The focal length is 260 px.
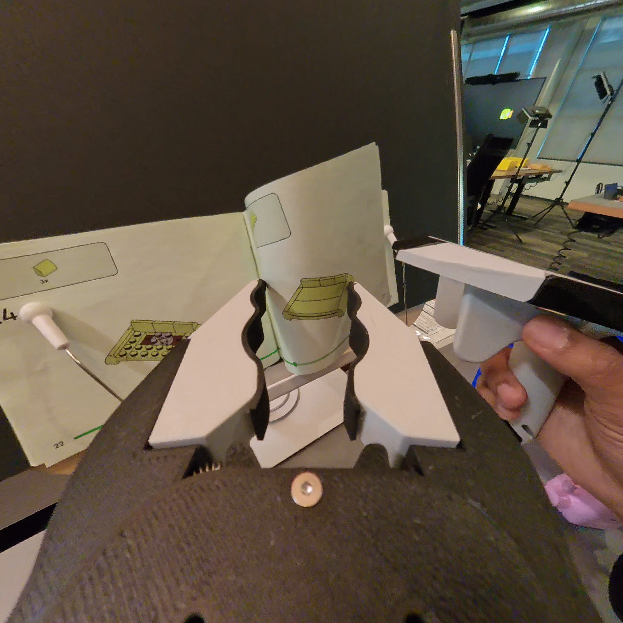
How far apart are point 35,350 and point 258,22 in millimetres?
216

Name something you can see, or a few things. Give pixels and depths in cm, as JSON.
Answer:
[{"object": "pale green paper instruction booklet", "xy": [168, 286], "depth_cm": 14.8}, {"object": "white printed sheet", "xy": [426, 323], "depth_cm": 49.5}]

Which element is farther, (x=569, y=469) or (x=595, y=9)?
(x=595, y=9)

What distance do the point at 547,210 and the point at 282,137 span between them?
5.616 metres

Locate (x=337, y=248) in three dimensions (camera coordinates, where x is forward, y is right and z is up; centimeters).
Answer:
(13.8, 1.4, 3.3)

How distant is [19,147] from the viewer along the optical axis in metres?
0.115

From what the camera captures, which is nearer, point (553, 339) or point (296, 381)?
point (553, 339)

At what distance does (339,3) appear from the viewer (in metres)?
0.176

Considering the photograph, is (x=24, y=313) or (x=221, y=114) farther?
(x=221, y=114)

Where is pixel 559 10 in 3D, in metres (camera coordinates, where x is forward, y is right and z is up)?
(4.063, 3.856, 4.683)

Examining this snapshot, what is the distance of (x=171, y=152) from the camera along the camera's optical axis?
5.62 inches

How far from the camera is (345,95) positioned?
0.624 feet

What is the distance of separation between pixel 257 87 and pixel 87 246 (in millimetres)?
134

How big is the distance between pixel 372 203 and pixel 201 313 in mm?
119

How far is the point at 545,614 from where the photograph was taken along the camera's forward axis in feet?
0.122

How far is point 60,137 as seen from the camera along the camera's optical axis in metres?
0.121

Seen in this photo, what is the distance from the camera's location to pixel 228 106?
0.153 meters

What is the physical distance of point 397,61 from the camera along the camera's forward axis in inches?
8.17
